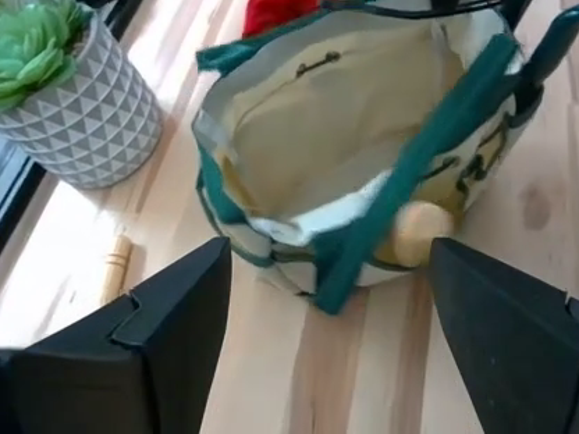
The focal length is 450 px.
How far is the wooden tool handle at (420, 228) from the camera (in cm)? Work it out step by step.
Actual size ≈ 3.2 cm
Opposite edges: (394, 256), (440, 207)
Size in pixels = √((440 - 394)² + (256 - 207)²) = 67 px
Distance = focal length × actual size / size in pixels = 450 × 3.2 / 67 = 21.5 cm
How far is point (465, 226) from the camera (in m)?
0.339
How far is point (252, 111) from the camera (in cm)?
26.8
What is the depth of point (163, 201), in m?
0.426
